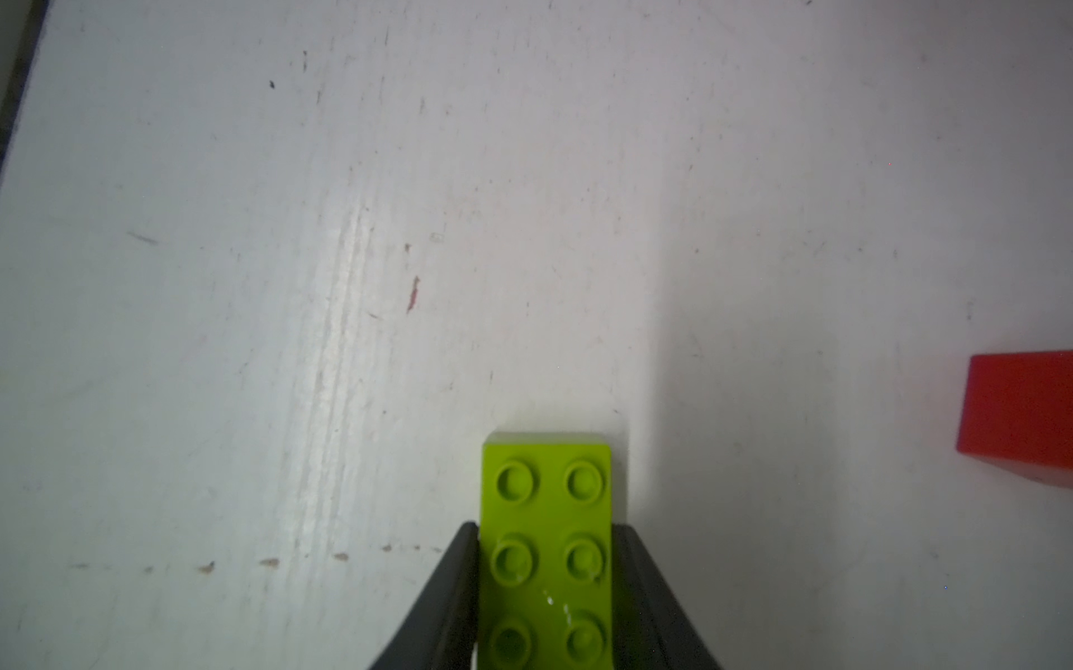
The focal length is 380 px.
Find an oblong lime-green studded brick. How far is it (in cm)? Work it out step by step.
Pixel: (545, 482)
Edge pixels: (480, 553), (609, 553)
Apparent span = 609 - 480 = 129 px
True span ~ 3.0 cm
Distance from the camera = focal length * true span / apparent span = 380 * 3.0 / 129 = 8.8 cm
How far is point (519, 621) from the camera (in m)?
0.083
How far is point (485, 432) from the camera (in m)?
0.111
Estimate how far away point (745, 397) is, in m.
0.120
